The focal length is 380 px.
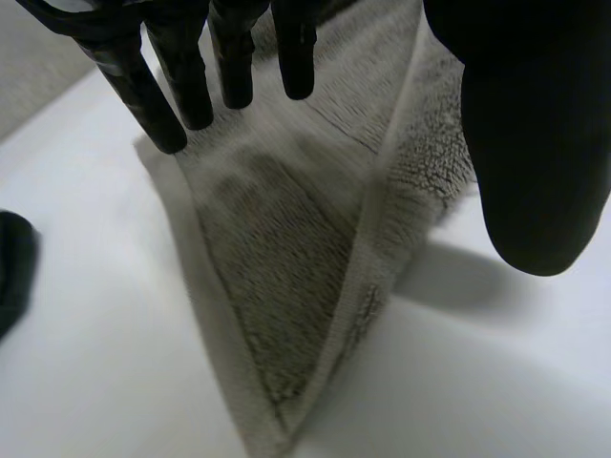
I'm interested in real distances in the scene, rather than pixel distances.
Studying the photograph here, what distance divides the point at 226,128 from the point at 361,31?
0.106m

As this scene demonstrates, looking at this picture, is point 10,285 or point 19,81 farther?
point 19,81

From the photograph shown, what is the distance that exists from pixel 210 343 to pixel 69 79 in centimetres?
55.6

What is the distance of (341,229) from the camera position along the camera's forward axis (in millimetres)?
161

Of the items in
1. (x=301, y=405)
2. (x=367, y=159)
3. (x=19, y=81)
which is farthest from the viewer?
(x=19, y=81)

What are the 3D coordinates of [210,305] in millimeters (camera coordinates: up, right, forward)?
(-31, -40, 158)

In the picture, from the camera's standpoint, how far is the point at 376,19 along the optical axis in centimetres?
24.0

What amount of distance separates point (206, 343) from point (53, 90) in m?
0.551

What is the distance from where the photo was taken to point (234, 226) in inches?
6.93

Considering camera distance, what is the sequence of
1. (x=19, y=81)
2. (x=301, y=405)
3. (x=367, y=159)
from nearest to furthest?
(x=301, y=405) < (x=367, y=159) < (x=19, y=81)

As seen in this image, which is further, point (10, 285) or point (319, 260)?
point (10, 285)

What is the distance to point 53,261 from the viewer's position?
22.5cm

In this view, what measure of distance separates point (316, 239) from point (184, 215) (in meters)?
0.078

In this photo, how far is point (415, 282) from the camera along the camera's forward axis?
13.5 centimetres

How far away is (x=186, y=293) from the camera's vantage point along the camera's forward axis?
6.66 inches

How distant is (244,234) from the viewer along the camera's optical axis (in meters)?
0.172

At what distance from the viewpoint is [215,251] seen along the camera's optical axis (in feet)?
0.564

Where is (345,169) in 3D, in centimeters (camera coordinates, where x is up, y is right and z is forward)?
(2.9, 1.8, 17.5)

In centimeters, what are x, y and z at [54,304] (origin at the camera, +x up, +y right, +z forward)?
(-3.9, -13.6, 20.0)

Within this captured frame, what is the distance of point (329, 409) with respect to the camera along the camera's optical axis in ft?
0.394

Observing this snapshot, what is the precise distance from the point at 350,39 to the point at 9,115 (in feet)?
1.665

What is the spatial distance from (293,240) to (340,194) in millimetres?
30

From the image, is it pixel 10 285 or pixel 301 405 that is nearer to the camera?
pixel 301 405
